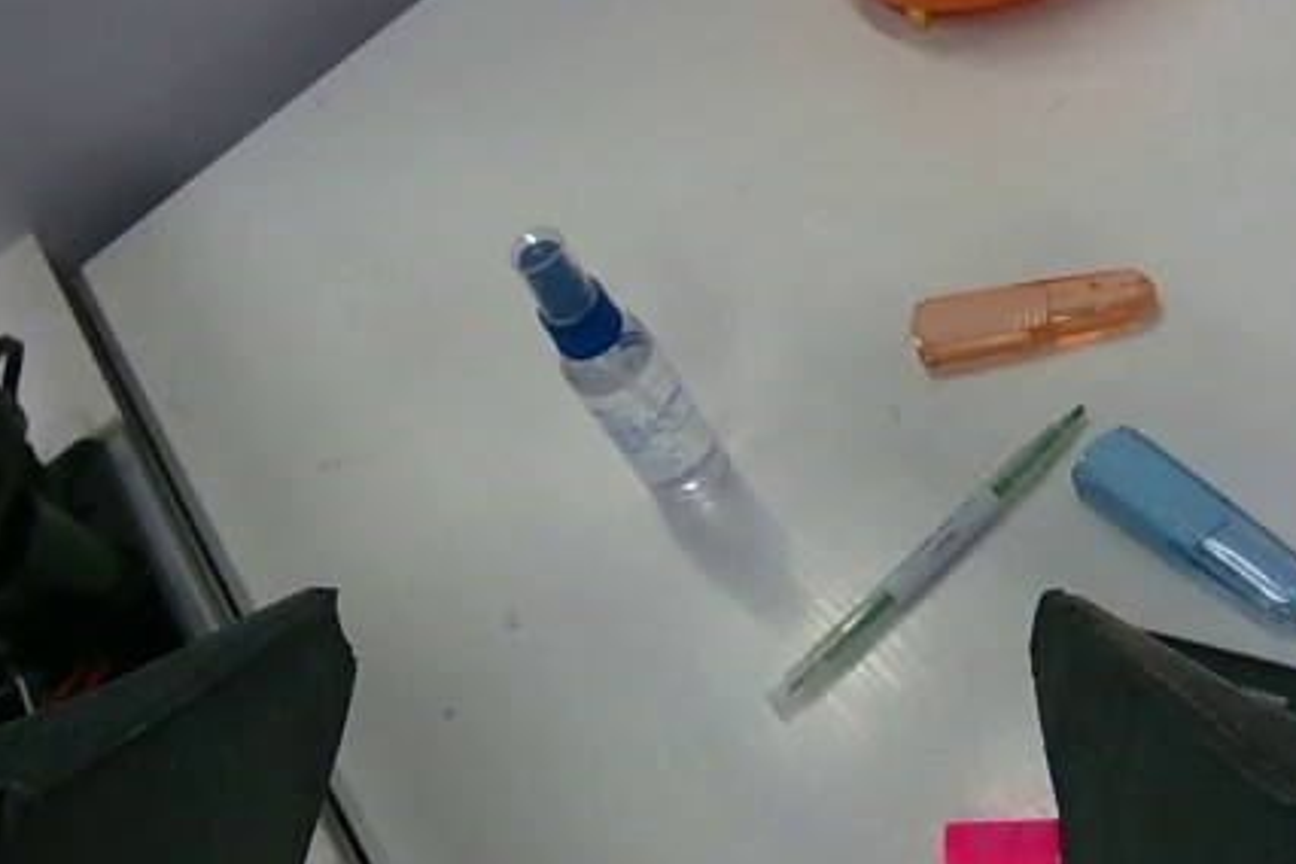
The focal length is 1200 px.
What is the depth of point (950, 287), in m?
0.455
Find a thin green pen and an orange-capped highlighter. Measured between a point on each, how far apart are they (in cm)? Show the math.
Thin green pen: at (850, 637), depth: about 39.0 cm
Orange-capped highlighter: at (1005, 324), depth: about 42.5 cm
Offset across the image: about 12.1 cm
Depth offset = 42.5 - 39.0 = 3.5 cm
Distance = sqrt(offset across the image^2 + depth offset^2) = sqrt(12.1^2 + 3.5^2) = 12.6 cm
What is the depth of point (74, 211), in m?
0.690
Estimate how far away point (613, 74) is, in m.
0.592
